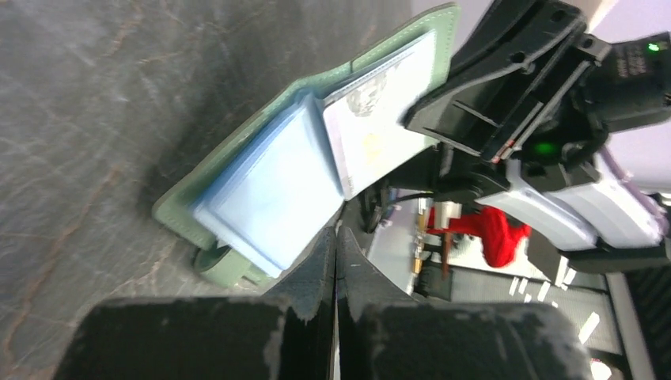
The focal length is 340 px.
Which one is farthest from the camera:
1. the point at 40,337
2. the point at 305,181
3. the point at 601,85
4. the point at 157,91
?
the point at 601,85

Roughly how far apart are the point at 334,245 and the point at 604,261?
1.643ft

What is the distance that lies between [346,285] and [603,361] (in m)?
4.92

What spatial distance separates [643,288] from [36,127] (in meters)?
5.00

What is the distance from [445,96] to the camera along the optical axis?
7.63 inches

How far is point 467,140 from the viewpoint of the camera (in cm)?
23.6

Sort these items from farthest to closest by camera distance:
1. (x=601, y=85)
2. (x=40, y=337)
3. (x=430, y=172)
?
(x=430, y=172) > (x=601, y=85) > (x=40, y=337)

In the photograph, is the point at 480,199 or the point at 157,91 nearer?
the point at 157,91

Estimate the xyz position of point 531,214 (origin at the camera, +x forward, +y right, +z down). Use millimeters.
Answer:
(433, 242, 29)

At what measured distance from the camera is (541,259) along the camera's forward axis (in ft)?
3.49

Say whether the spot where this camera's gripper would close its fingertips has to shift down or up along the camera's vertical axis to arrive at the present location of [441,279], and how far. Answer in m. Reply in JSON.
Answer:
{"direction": "down", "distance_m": 1.026}

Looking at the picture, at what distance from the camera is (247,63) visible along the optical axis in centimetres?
17.7

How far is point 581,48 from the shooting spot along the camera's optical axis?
20.6 cm

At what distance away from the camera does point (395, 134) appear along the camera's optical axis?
197 millimetres

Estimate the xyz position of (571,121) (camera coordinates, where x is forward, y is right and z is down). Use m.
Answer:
(0.294, 0.200, -0.060)

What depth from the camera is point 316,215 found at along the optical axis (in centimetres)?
18.7

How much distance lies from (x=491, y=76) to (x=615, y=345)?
4.88 meters

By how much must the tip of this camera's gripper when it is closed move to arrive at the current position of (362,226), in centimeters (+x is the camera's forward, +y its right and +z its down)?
(25.4, 2.6, 2.2)

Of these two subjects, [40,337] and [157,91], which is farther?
[157,91]

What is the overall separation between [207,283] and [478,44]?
20.9 centimetres

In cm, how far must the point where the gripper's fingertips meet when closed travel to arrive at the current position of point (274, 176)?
3.7

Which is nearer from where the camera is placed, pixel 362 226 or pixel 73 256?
pixel 73 256

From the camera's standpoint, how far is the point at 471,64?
20.5 cm

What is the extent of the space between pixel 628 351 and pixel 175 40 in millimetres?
4832

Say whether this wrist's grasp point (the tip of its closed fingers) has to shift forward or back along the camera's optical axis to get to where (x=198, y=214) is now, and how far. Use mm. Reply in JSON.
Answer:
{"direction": "back", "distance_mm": 19}

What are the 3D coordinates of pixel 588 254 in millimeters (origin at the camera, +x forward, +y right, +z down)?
(476, 347, 89)

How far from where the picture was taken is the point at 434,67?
173 mm
